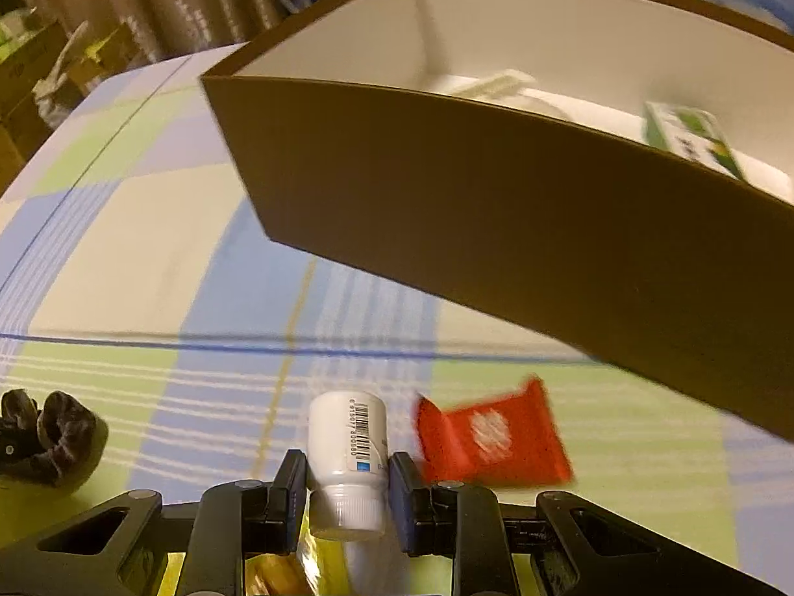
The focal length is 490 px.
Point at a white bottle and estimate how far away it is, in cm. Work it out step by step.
Position in the image: (348, 450)
Edges: (347, 390), (347, 541)
Size in the image = 541 - 390 = 151 px
Actual size: about 4.4 cm
Distance = focal length * actual size / size in the image = 490 * 4.4 / 151 = 14.3 cm
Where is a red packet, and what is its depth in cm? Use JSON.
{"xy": [491, 437], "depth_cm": 18.4}
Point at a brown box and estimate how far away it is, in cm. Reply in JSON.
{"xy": [543, 223], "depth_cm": 17.0}
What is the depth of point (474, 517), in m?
0.083
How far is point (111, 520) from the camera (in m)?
0.079
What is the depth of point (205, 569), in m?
0.066
